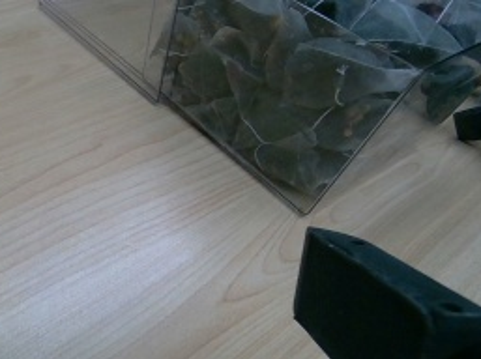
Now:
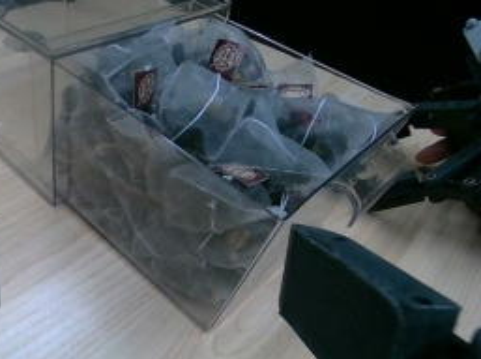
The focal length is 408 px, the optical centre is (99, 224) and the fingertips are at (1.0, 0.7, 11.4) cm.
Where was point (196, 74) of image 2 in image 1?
out of view
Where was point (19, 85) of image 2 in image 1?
out of view
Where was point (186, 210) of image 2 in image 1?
[308, 84]
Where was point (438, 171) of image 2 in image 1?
out of view
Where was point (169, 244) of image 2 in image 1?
[280, 125]
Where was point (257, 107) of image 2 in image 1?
out of view
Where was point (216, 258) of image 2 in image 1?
[326, 139]
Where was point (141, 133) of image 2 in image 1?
[274, 6]
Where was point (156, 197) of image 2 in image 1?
[274, 79]
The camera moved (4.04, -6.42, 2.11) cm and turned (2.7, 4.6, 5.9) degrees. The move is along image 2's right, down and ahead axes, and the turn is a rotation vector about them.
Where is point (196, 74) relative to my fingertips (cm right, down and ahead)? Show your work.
Same point in image 1: out of view, so can't triangulate
Depth by eye ≈ 19.6 cm
Right of the camera = (x − centre x) × depth ÷ focal length = (196 − 99) × 19.6 ÷ 408 = 4.7 cm
Down from the camera = (y − centre y) × depth ÷ focal length = (74 − 224) × 19.6 ÷ 408 = -7.2 cm
Offset = (right, down, depth) − fingertips = (4.7, -7.2, 19.6) − (1.0, 0.7, 11.4) = (3.7, -7.9, 8.2) cm
Between the fingers? no
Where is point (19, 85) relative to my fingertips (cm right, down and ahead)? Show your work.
Same point in image 1: out of view, so can't triangulate
Depth by eye ≈ 24.6 cm
Right of the camera = (x − centre x) × depth ÷ focal length = (19 − 99) × 24.6 ÷ 408 = -4.8 cm
Down from the camera = (y − centre y) × depth ÷ focal length = (85 − 224) × 24.6 ÷ 408 = -8.4 cm
Offset = (right, down, depth) − fingertips = (-4.8, -8.4, 24.6) − (1.0, 0.7, 11.4) = (-5.8, -9.1, 13.2) cm
Between the fingers? no
